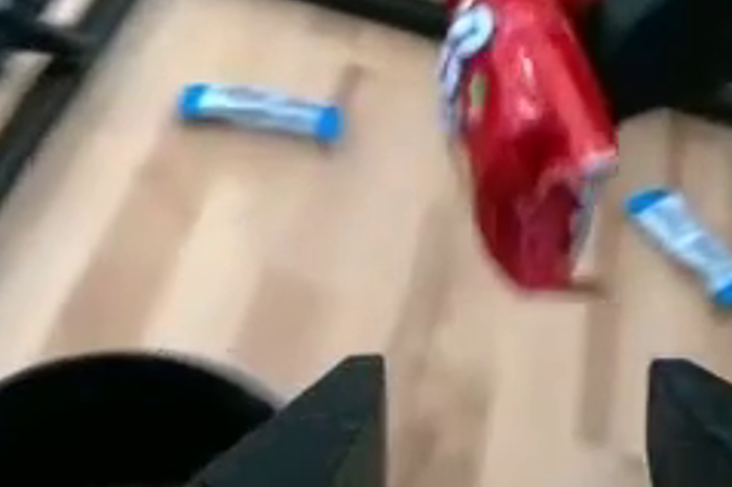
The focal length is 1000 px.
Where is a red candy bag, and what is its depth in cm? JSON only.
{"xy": [528, 120], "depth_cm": 14.3}
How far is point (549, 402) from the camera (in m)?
0.51
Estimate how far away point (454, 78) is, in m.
0.15
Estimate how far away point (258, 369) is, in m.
0.49
